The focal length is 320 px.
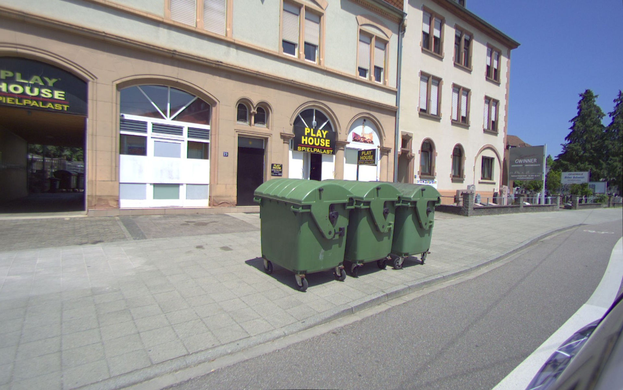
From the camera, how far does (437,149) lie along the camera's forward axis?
59.8ft

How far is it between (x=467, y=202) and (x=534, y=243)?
18.8 ft

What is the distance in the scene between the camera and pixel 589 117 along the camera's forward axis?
48950 millimetres

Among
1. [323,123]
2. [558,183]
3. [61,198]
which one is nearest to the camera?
[323,123]

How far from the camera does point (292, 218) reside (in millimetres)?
4394

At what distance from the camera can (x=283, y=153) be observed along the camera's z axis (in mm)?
12431

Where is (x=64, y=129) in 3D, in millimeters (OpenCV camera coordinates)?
(-8731, -2128, 11573)

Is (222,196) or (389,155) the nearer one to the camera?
(222,196)

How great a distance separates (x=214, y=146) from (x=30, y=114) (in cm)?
481

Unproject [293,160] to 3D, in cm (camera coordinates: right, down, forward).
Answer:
(-54, -120, 1290)

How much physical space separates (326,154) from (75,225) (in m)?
9.14

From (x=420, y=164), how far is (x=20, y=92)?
1629 cm

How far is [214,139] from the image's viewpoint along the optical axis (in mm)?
10899

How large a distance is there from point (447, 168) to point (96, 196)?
17.3 metres

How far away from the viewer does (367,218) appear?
16.1 feet

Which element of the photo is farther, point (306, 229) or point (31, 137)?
point (31, 137)

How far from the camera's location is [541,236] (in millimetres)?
10215

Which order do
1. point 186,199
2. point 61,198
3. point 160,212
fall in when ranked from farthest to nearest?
point 61,198 → point 186,199 → point 160,212

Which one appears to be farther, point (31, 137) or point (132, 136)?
point (31, 137)

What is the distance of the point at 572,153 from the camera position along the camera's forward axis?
49652 mm

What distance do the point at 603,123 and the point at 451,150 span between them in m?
47.2

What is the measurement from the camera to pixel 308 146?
13123mm

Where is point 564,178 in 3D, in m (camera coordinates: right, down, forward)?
(23.09, -1.09, 28.90)
